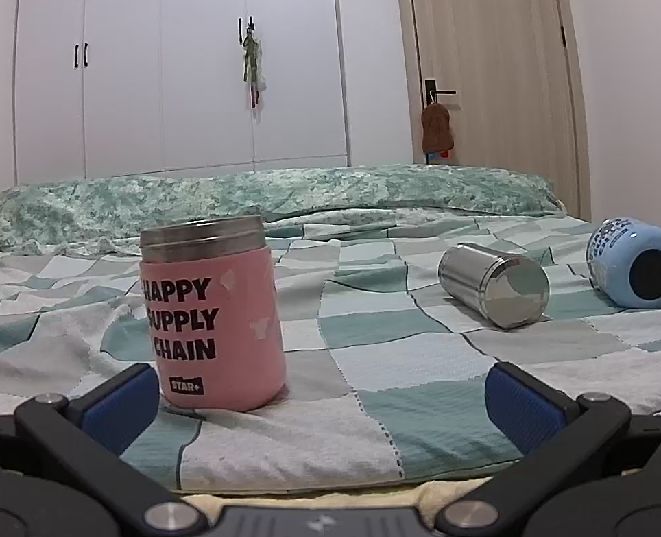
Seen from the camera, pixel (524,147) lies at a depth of 235 cm.
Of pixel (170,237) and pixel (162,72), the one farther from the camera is pixel (162,72).
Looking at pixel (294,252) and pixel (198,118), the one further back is pixel (198,118).
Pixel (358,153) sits 233 cm from the camera.
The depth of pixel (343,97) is 229 cm.
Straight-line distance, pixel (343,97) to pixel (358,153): 27 cm.
